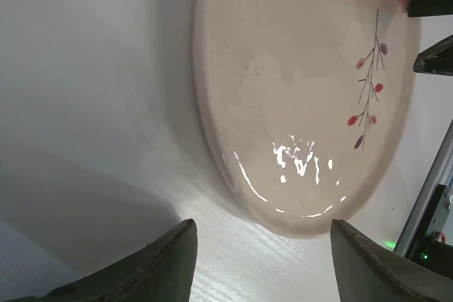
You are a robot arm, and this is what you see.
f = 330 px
**Question:** How far is the plate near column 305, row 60 from where the fingertips are?
**Answer:** Roughly 0.093 metres

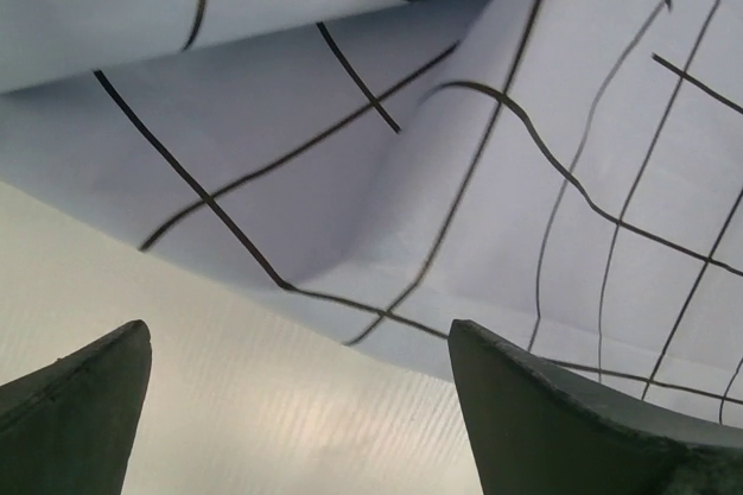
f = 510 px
**Question:** How far is the cloth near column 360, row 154 from where the fingertips are?
**Answer:** Roughly 0.101 metres

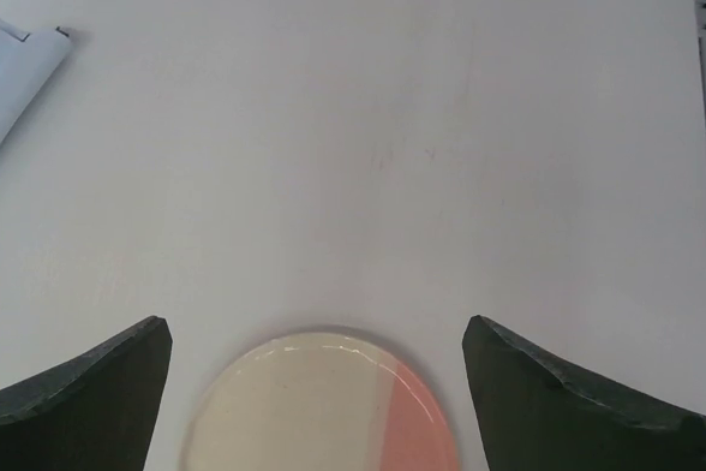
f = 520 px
**Question:** How far is the plate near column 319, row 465 from where the fingertips are?
**Answer:** Roughly 0.270 metres

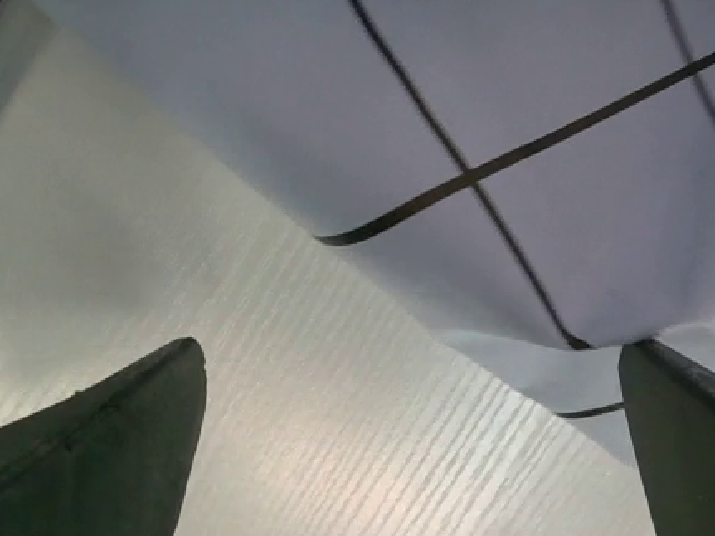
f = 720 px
**Question:** How far is the cloth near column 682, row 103 from where the fingertips are?
**Answer:** Roughly 0.107 metres

